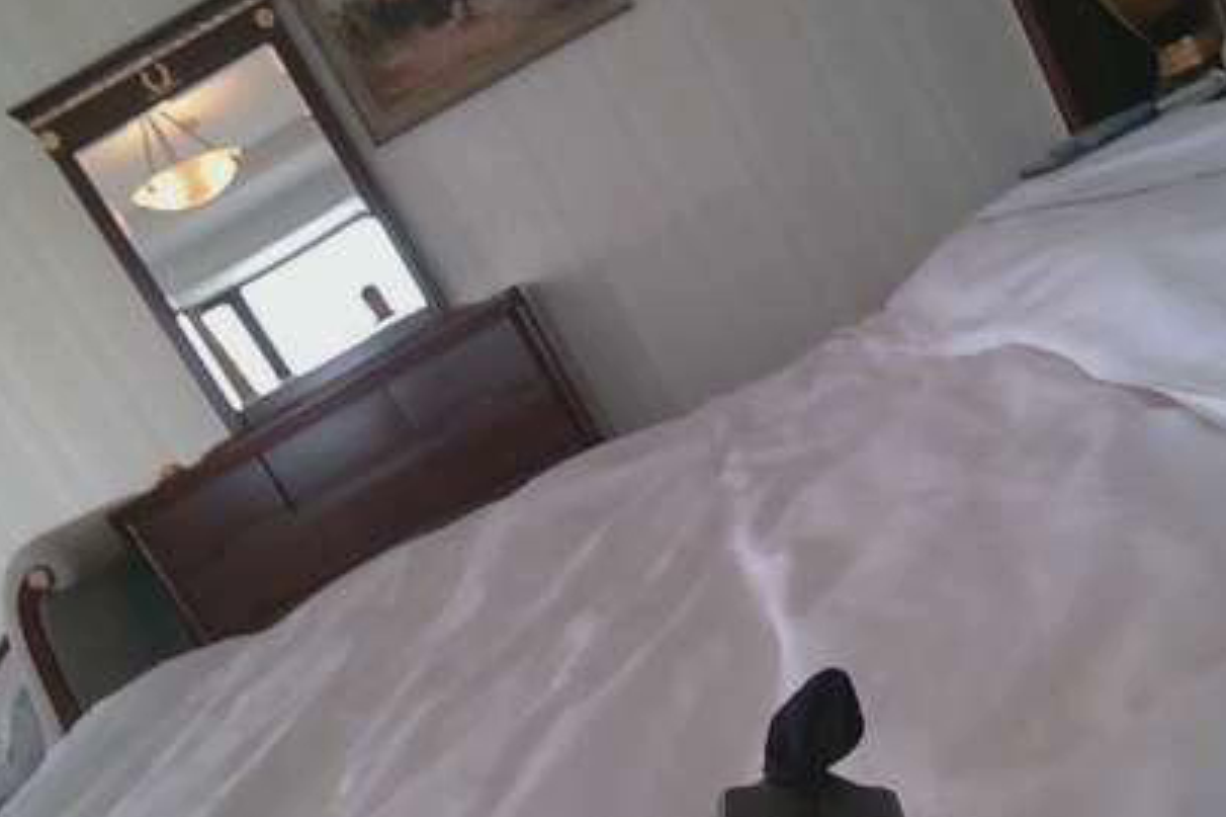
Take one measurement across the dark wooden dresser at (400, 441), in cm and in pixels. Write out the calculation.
True span ≈ 109.0 cm
Opposite edges: (163, 577), (553, 354)
Span in pixels = √((553 - 163)² + (577 - 354)²) = 449 px
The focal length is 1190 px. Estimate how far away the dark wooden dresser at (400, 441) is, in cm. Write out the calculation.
Distance = focal length · true span / span in pixels = 1190 · 109.0 / 449 = 288.9 cm
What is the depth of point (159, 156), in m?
3.04
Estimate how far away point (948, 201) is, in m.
3.31
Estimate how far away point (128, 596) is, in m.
2.99
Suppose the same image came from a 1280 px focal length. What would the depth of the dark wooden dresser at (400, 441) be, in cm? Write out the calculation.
Distance = focal length · true span / span in pixels = 1280 · 109.0 / 449 = 310.7 cm
